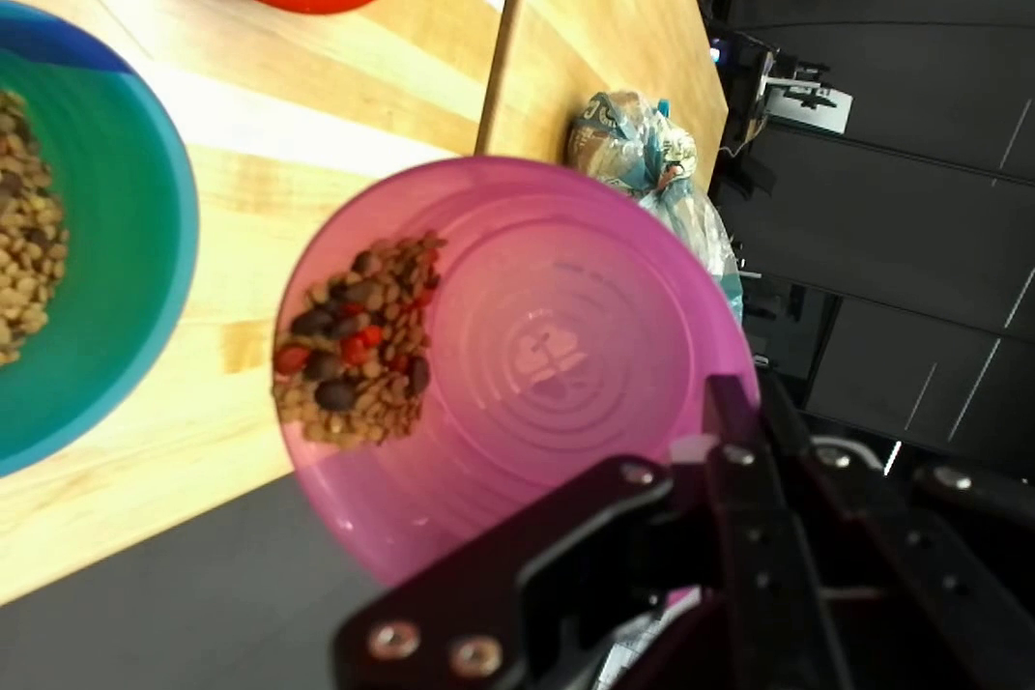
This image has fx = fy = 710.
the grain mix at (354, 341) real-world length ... 1.9 inches
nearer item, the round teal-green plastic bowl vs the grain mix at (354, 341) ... the grain mix
